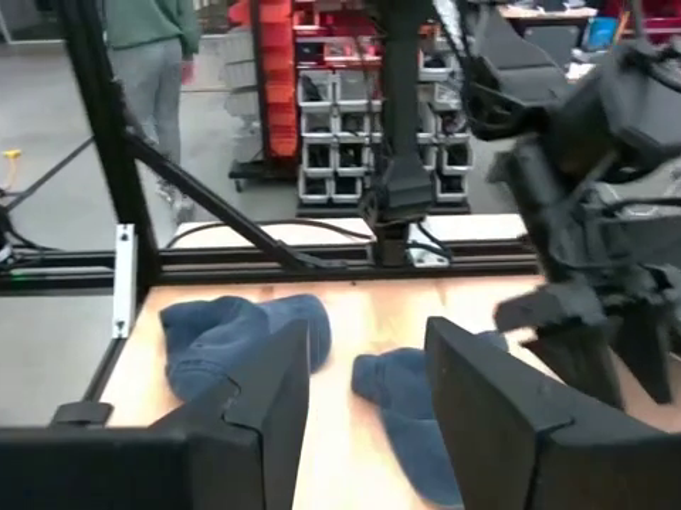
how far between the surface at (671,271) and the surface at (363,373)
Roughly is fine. Approx. 29cm.
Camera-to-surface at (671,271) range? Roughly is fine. Approx. 32cm.
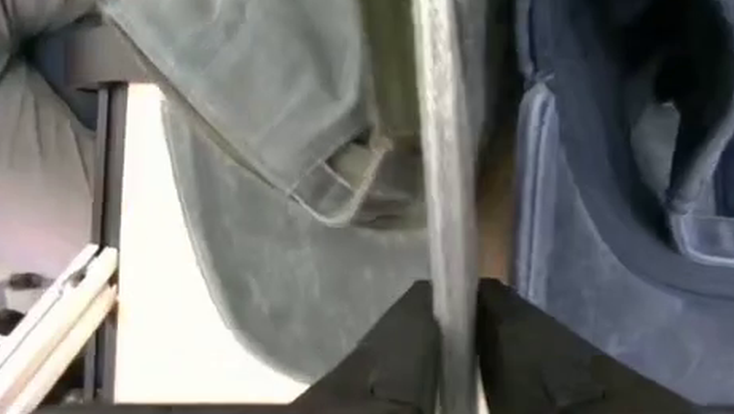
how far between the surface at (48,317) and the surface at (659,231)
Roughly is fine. Approx. 25cm.
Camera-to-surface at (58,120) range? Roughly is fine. Approx. 61cm.
